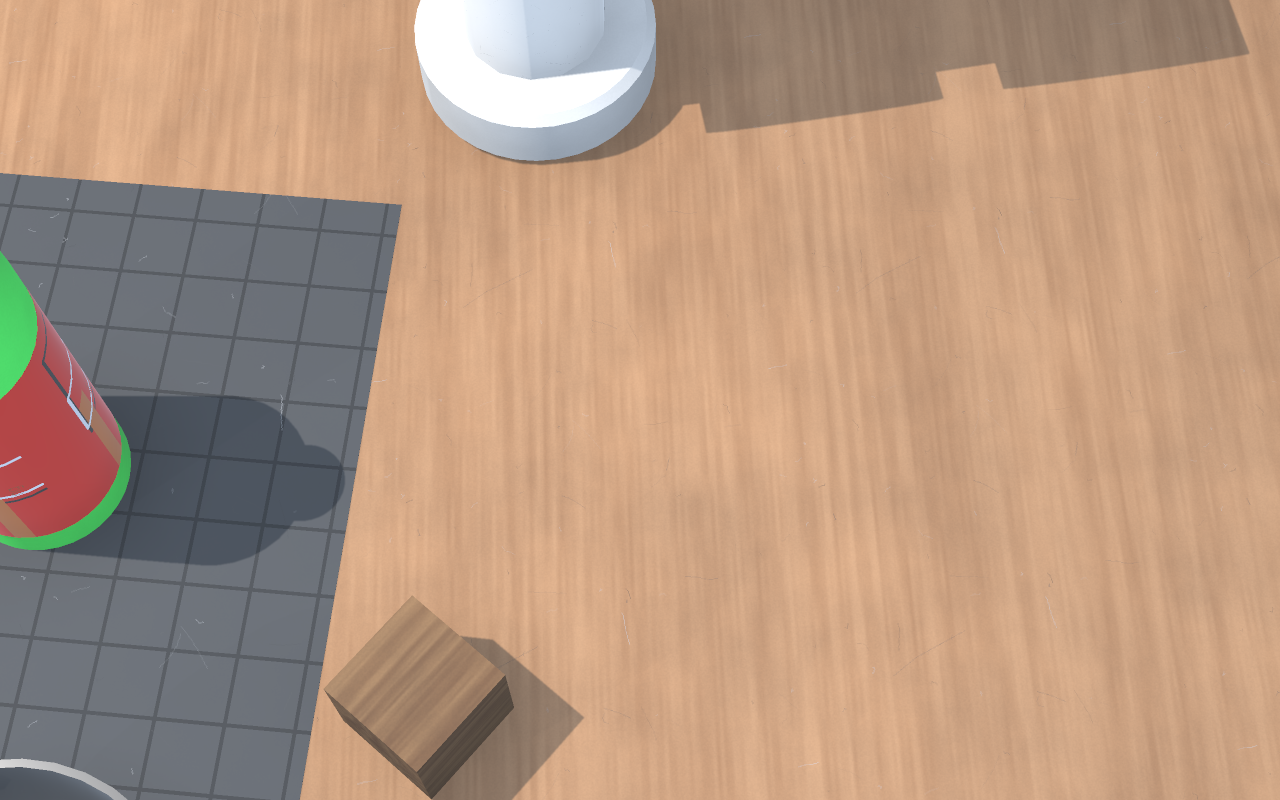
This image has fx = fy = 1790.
Judging from the image, how far is the surface at (186, 654) from the block near (421, 696)? Don't use digits. -> Twelve centimetres.
Distance of the block near (421, 696) from the lens? Don't use digits. -> Sixty-six centimetres.
Where along the depth axis is the surface at (186, 654), counting from the camera? Don't use digits. -> Seventy-two centimetres.
